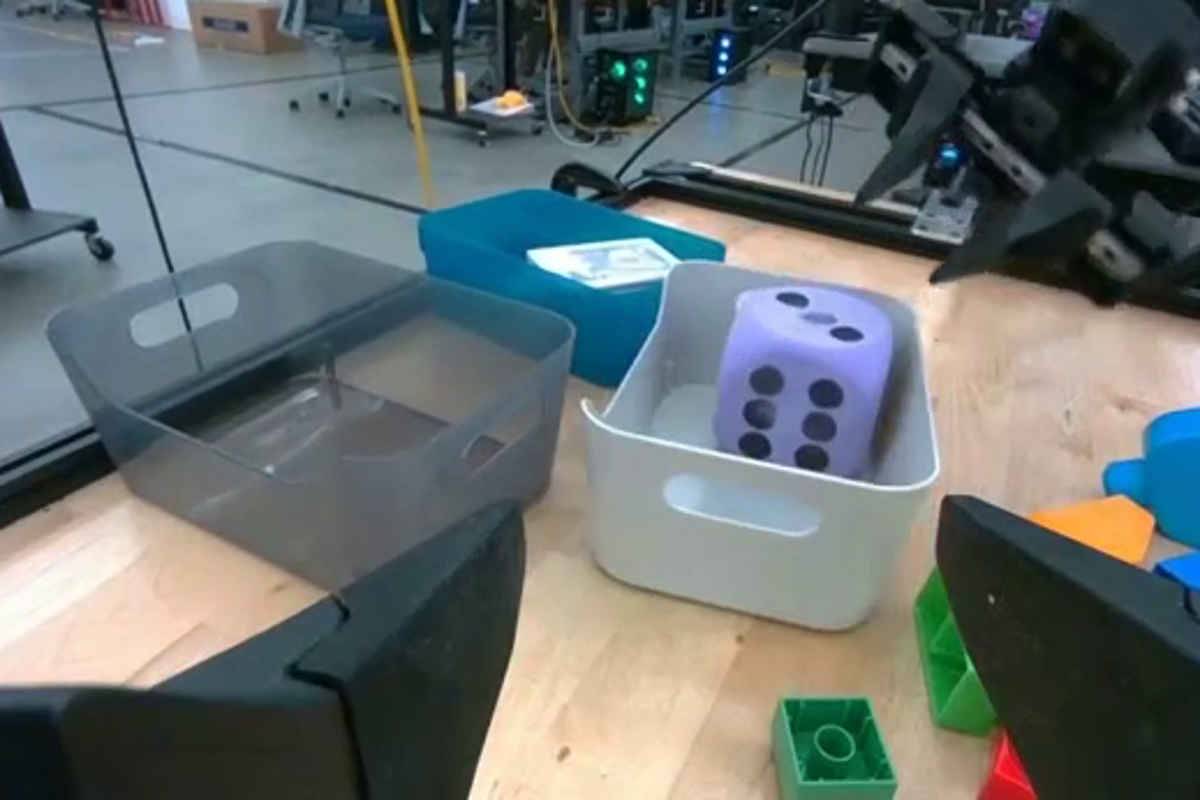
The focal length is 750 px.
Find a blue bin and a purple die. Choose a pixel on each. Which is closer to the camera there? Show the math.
Blue bin: pixel (618, 317), depth ≈ 43.7 cm
Purple die: pixel (808, 350), depth ≈ 35.5 cm
Compare the depths: 35.5 < 43.7
Closer: purple die
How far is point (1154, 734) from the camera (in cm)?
6.6
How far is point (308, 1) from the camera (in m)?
4.674
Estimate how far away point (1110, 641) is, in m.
0.071
